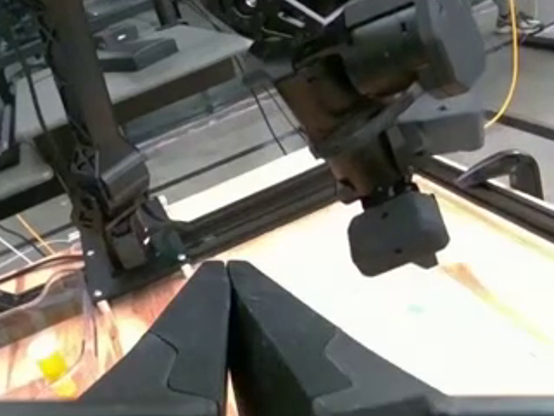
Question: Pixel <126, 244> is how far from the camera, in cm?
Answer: Pixel <126, 244> sits about 64.6 cm away.

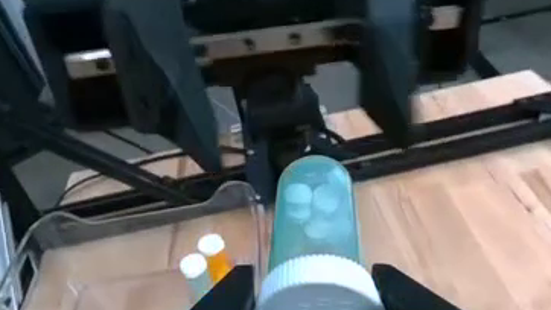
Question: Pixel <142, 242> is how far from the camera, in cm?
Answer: Pixel <142, 242> sits about 64.3 cm away.

